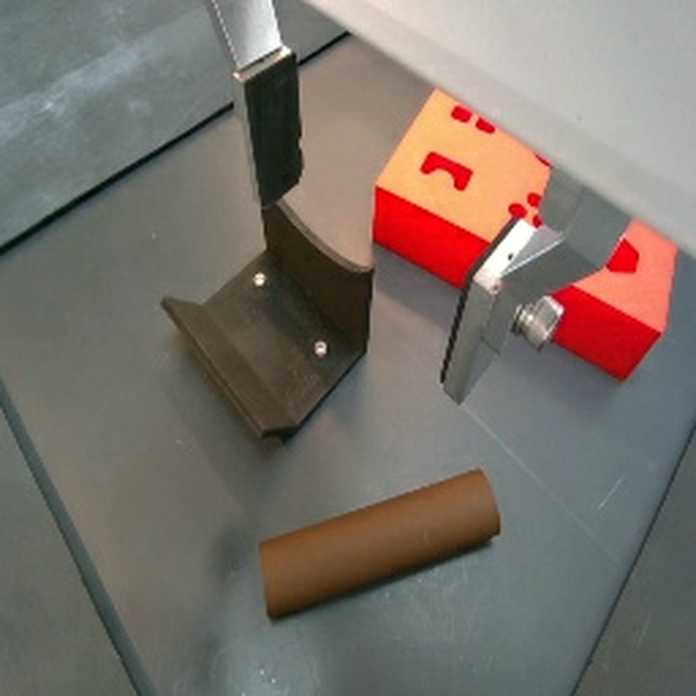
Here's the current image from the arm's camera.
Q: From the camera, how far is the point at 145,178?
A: 0.434 metres
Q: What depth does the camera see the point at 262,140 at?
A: 0.156 metres
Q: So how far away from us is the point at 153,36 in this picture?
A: 0.441 metres
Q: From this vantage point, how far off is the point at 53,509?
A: 0.286 metres
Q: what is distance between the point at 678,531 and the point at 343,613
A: 0.215 metres
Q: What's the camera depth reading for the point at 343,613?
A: 0.261 metres
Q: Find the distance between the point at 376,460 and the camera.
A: 0.304 metres
